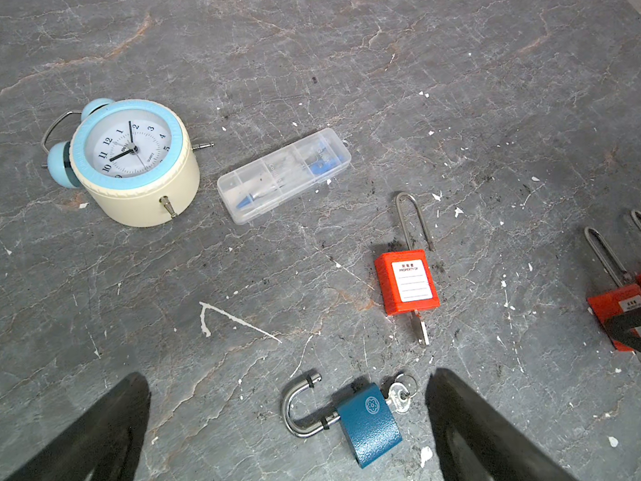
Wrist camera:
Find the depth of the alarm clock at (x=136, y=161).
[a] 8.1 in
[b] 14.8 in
a
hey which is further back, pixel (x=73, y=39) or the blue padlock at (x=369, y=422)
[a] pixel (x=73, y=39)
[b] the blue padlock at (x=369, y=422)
a
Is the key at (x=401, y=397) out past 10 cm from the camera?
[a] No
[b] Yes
b
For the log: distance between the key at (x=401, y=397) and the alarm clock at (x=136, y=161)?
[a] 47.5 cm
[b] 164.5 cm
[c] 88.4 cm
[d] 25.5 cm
d
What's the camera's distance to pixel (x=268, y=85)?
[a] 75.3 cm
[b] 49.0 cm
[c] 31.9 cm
c
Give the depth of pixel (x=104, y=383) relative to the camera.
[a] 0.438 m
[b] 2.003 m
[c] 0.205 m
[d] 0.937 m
c
